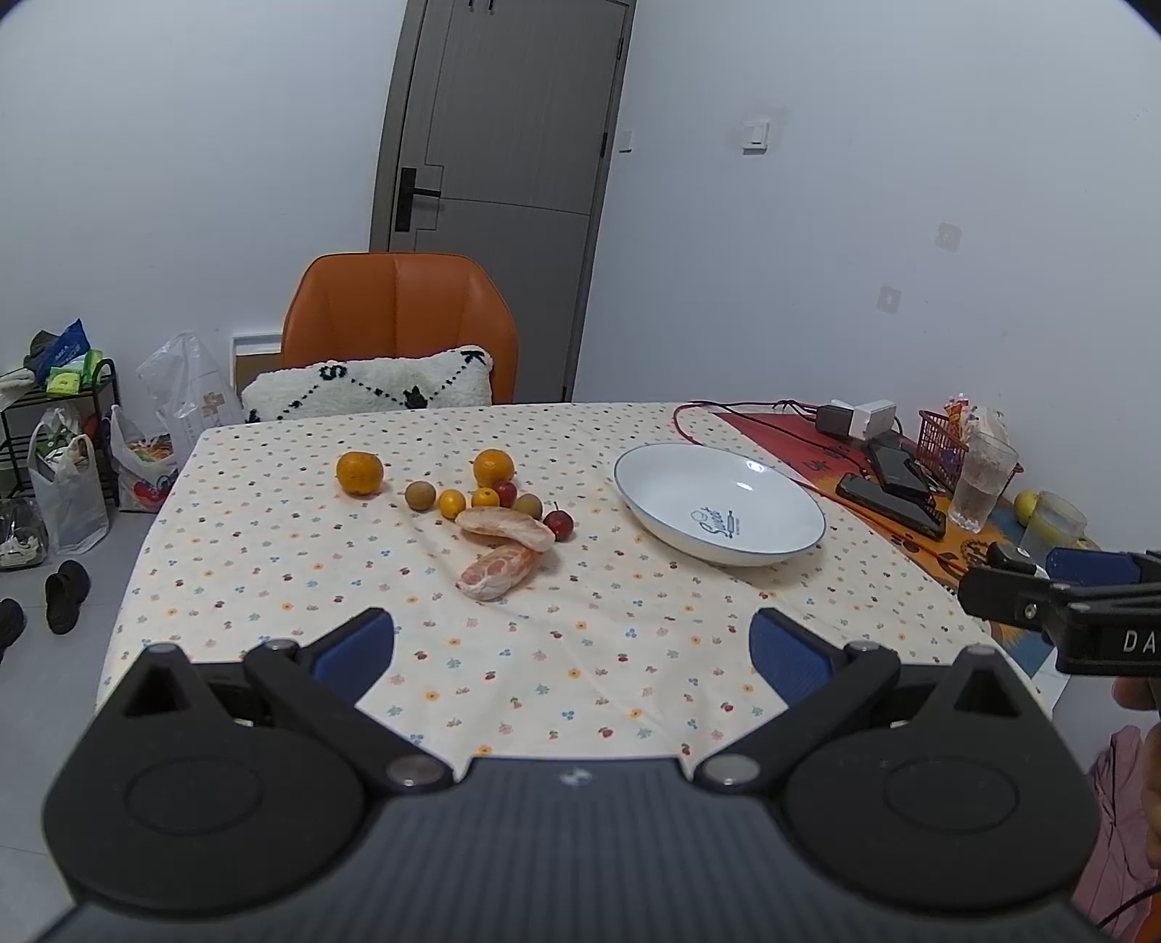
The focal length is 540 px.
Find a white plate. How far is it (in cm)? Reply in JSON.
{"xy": [719, 505], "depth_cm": 54.2}
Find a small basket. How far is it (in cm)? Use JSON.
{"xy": [941, 453], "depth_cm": 77.3}
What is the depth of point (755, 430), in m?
0.800
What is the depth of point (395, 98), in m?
1.457
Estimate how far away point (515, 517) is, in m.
0.426
